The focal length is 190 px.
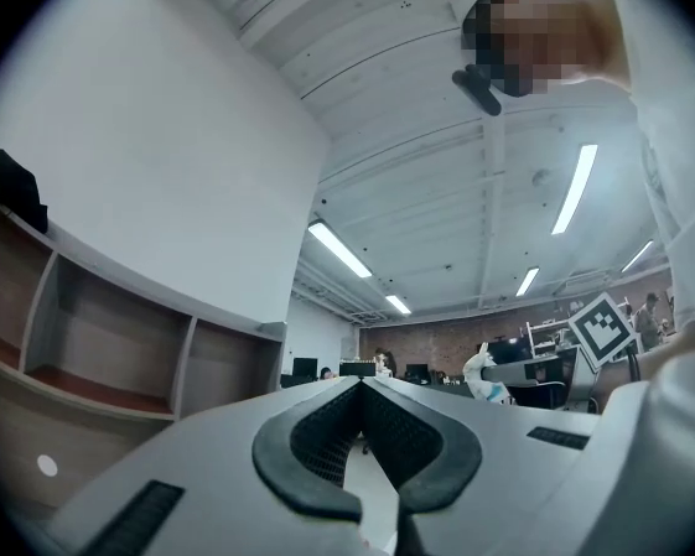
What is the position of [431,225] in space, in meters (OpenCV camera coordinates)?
(1.094, -0.690, 2.254)

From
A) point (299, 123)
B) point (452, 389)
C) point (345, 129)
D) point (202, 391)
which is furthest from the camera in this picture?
point (452, 389)

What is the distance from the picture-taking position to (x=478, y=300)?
3912 mm

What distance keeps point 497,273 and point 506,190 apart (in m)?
2.154

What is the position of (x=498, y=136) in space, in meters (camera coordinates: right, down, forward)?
(1.147, -1.117, 0.982)

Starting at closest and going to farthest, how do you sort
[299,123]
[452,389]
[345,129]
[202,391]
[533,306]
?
[202,391], [299,123], [345,129], [452,389], [533,306]

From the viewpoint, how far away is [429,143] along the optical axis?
53.35 inches

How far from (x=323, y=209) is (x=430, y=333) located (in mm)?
4054

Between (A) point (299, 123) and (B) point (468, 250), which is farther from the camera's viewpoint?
(B) point (468, 250)

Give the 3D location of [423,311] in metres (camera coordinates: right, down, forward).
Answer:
(1.982, 0.881, 4.616)

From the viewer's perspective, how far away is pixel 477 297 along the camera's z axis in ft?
12.539

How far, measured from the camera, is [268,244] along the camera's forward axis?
705 mm

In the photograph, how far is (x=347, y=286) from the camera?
13.031 feet

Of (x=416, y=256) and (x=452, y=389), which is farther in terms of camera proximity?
(x=416, y=256)

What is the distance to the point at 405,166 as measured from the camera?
158.5cm

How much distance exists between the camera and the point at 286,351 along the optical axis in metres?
3.623

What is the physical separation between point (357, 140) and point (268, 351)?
5.578 ft

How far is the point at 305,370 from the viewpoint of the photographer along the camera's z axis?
2.999 meters

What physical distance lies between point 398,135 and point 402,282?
111.65 inches

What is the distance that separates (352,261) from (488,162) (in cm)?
181.5

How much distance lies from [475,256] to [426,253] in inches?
34.72

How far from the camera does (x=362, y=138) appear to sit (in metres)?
1.388

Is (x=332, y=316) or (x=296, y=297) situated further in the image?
(x=332, y=316)
